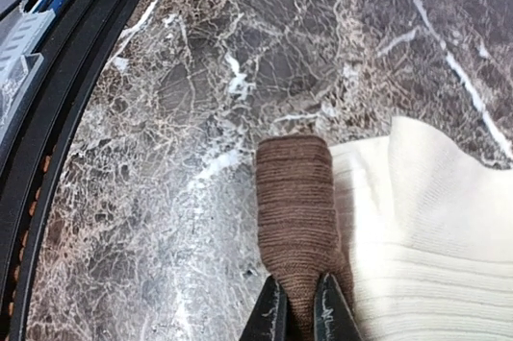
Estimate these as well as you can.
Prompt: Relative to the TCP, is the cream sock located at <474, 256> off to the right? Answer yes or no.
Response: Yes

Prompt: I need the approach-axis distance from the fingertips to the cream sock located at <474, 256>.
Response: 9 mm

